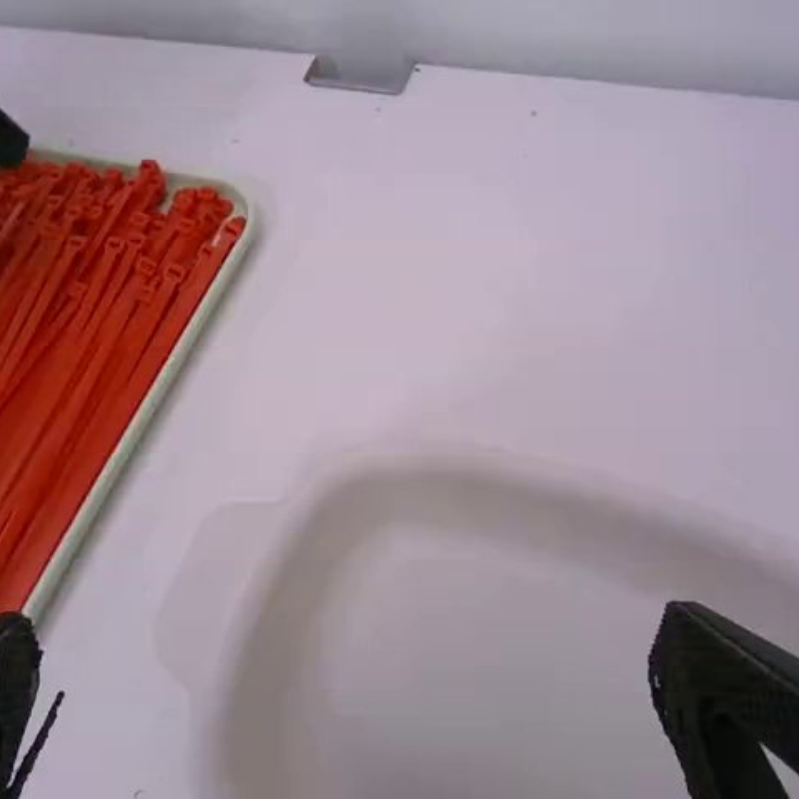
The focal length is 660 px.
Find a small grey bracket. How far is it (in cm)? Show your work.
Pixel: (387, 79)
Opposite edges: (307, 73), (408, 77)
Apparent size = sqrt((408 - 307)^2 + (77 - 73)^2) = 101 px
True size ≈ 6.5 cm
Distance = focal length * true size / apparent size = 660 * 6.5 / 101 = 42.5 cm
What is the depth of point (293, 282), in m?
0.322
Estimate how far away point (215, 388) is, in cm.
29.6
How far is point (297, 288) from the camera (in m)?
0.320
